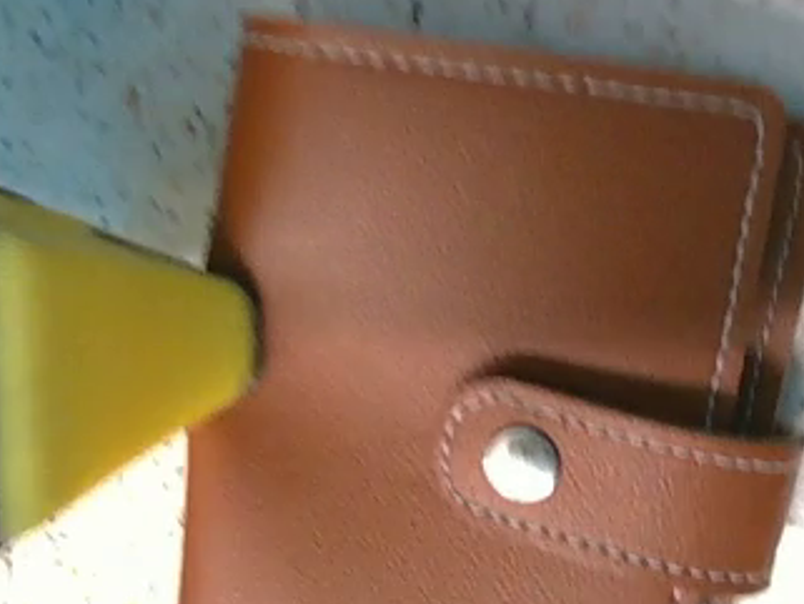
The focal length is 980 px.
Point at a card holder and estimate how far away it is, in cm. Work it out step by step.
Position in the image: (524, 266)
Endpoints: (249, 396), (795, 468)
Apparent span = √((795 − 249)² + (468 − 396)²) = 551 px
Physical span ≈ 7.5 cm
Depth = focal length × physical span / apparent span = 980 × 7.5 / 551 = 13.3 cm
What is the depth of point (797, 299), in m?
0.13
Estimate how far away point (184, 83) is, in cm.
16.3
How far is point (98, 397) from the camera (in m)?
0.11
